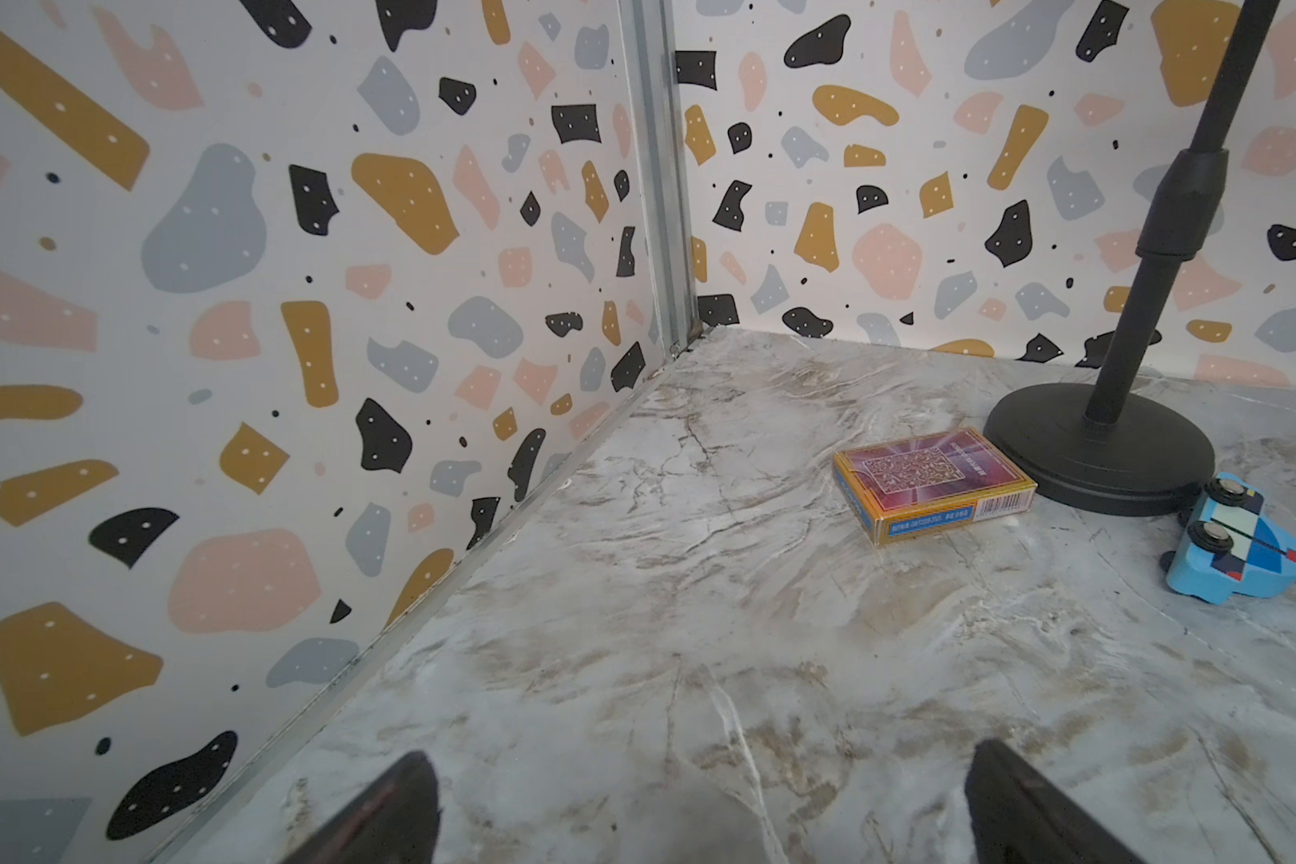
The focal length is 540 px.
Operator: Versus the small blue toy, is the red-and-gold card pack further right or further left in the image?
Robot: left
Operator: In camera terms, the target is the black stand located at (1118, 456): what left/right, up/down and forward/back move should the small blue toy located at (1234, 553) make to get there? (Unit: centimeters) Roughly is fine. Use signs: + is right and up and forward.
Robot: -1, 4, 6
